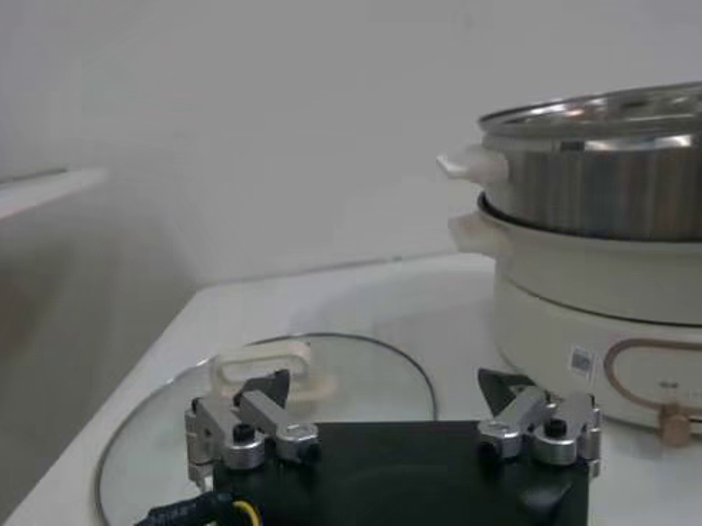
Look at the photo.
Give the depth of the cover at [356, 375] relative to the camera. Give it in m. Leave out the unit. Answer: 0.453
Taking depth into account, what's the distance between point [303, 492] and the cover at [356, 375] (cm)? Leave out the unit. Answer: 31.8
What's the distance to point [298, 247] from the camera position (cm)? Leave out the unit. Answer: 74.1
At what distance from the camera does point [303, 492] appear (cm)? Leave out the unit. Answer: 13.8
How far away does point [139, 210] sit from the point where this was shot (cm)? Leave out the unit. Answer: 72.4
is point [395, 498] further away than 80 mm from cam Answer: Yes.
